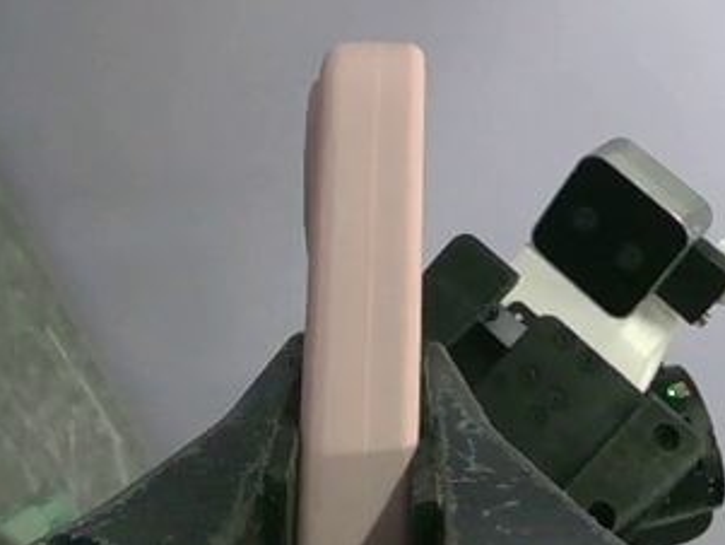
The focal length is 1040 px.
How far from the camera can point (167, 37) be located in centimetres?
83.4

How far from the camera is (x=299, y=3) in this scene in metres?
0.813

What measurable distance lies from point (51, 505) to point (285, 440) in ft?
1.936

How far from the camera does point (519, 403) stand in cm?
29.7

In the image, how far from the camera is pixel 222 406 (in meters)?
0.860

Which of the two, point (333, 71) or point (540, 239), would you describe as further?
point (540, 239)

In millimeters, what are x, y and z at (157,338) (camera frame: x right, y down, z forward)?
(-166, 53, 863)

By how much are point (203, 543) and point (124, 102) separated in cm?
80.4

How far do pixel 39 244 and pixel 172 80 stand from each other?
0.176m

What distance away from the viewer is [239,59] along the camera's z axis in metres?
0.825

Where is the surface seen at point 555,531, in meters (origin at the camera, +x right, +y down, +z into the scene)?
(0.015, 0.020, 0.082)

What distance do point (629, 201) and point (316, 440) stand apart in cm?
22.5

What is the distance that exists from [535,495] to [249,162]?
75.8 cm

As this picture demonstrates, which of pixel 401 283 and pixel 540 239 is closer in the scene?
pixel 401 283

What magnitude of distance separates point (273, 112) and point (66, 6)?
192 millimetres

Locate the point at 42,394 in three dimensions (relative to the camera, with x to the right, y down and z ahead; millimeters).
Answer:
(-216, 82, 722)

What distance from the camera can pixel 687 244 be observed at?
304 mm

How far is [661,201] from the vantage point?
308 mm

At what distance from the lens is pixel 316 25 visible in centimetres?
81.2

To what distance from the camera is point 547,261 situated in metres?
0.327
